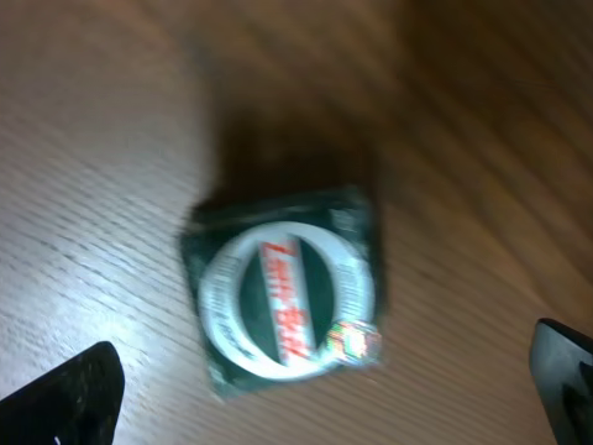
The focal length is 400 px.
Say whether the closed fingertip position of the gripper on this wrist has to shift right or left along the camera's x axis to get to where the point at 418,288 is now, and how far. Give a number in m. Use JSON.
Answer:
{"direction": "right", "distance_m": 0.047}

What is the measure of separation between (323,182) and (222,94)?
0.047 metres

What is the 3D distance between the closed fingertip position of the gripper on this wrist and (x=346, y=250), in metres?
0.044

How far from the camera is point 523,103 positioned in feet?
0.499

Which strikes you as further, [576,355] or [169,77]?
[169,77]

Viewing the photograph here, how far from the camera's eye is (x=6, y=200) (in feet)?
0.459

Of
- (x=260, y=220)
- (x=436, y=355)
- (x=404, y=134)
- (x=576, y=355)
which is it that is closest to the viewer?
(x=576, y=355)

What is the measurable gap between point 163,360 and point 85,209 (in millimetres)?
65

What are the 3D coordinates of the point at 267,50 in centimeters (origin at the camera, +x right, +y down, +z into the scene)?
(-1.0, -5.9, 13.8)

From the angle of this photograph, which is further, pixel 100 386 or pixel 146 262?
pixel 146 262

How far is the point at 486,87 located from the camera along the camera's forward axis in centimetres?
14.9

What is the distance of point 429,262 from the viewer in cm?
16.3

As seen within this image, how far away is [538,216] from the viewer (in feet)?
0.539

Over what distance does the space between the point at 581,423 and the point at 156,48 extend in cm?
15.4

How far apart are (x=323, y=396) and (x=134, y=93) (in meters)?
0.140

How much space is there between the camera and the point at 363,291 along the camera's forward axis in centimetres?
13.2

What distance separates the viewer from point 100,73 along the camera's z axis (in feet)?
0.439

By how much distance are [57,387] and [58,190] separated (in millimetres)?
86

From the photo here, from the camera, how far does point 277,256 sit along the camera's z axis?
0.415 ft

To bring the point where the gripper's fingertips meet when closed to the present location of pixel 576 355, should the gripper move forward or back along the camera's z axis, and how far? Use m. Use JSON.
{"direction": "back", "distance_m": 0.019}

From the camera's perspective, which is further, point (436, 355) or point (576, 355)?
point (436, 355)

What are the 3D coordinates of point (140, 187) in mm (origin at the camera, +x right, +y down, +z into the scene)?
(-55, -12, 144)

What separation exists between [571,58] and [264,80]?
0.393 feet

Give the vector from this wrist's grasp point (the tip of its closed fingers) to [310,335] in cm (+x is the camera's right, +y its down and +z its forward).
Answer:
(0.1, 0.3, 3.8)

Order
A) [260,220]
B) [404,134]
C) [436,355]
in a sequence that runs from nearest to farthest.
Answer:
[260,220] < [404,134] < [436,355]

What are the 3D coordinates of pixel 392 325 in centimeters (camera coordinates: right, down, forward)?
(4.1, 4.4, 16.8)

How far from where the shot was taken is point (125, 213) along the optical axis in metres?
0.145
